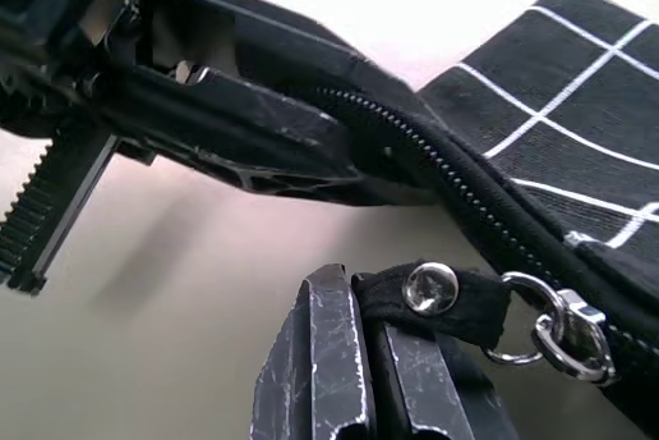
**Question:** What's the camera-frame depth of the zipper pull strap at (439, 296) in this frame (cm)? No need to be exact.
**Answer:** Approximately 7 centimeters.

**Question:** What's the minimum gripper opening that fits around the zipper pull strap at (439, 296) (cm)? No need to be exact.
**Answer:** About 1 centimeter across.

